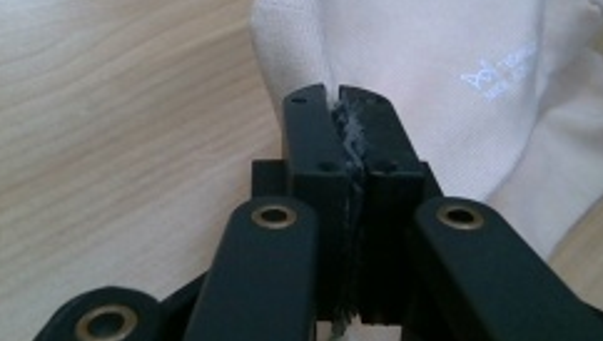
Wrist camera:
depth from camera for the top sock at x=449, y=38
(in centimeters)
~15.9 cm

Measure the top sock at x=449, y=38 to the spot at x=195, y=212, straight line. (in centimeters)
~9.3 cm

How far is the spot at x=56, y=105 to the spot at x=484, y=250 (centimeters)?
~15.4 cm

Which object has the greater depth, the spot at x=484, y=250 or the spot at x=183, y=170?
the spot at x=183, y=170

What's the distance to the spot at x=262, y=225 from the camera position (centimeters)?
~7.3 cm

